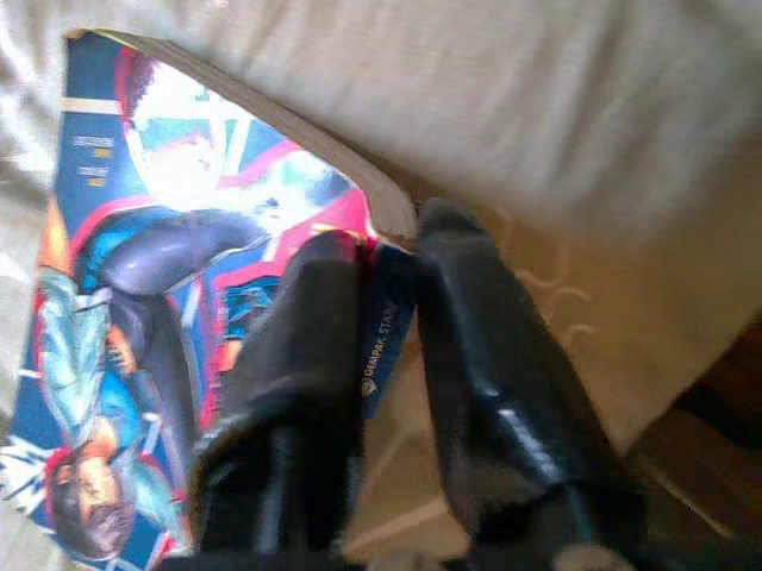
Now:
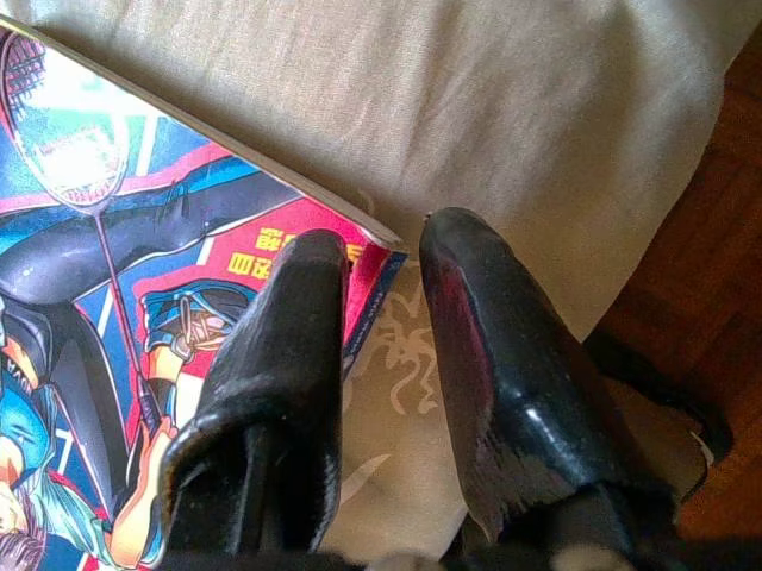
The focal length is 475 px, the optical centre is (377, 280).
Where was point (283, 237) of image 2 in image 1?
hidden
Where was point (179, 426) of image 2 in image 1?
hidden
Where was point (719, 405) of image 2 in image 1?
out of view
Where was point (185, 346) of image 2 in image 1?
hidden
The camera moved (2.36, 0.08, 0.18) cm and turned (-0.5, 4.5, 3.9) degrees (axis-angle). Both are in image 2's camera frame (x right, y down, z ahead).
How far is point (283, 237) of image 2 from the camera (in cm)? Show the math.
Match in image 1: hidden, so can't triangulate
Estimated depth ~ 12.6 cm
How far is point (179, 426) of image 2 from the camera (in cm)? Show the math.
Match in image 1: hidden, so can't triangulate
Estimated depth ~ 14.4 cm
